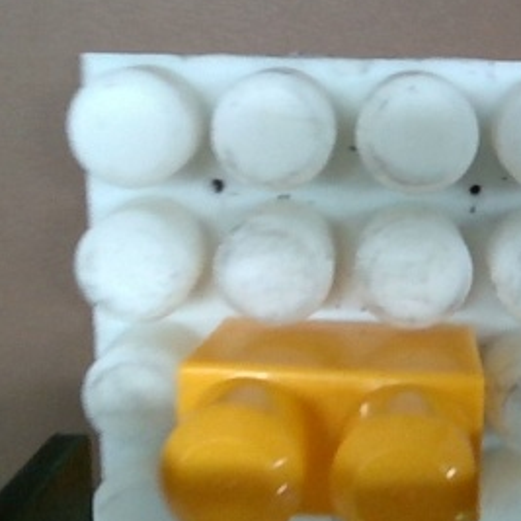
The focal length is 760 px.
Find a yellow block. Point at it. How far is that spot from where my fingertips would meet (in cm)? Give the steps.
Where the fingertips would meet: pixel (317, 454), depth: about 16.4 cm
Yellow block: pixel (352, 422), depth: about 14.6 cm
Forward = object depth - fingertip depth = 14.6 - 16.4 = -1.8 cm
Right of the fingertips: about 0.8 cm
Down from the fingertips: about -1.3 cm
Total distance = sqrt(forward^2 + right^2 + down^2) = sqrt((-1.8)^2 + 0.8^2 + (-1.3)^2) = 2.4 cm
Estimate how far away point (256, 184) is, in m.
0.166
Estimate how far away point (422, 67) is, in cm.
17.5
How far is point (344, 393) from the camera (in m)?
0.150
